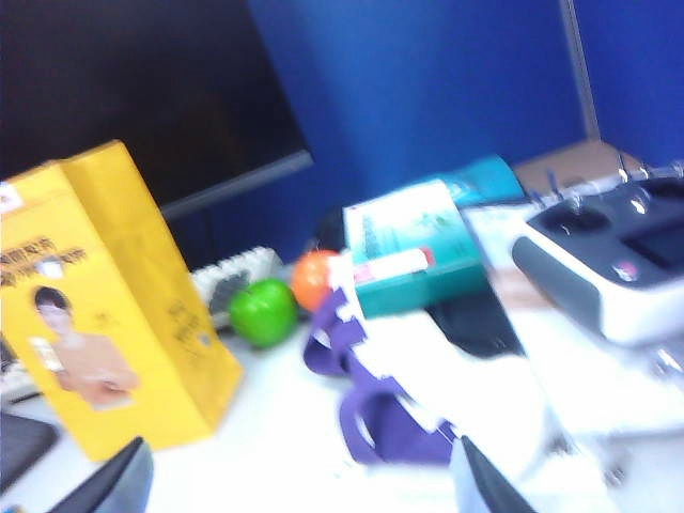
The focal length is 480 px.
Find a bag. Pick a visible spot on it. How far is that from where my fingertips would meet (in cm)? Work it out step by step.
Where the fingertips would meet: pixel (302, 444), depth ≈ 9.6 cm
Bag: pixel (108, 310), depth ≈ 41.5 cm
Forward = object depth − fingertip depth = 41.5 − 9.6 = 31.9 cm
Right of the fingertips ≈ -19.5 cm
Down from the fingertips ≈ 1.0 cm
Straight-line distance = √(forward² + right² + down²) = √(31.9² + (-19.5)² + 1.0²) = 37.4 cm
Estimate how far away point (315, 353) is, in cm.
47.3
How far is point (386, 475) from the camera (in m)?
0.346
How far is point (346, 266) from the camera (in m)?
0.491
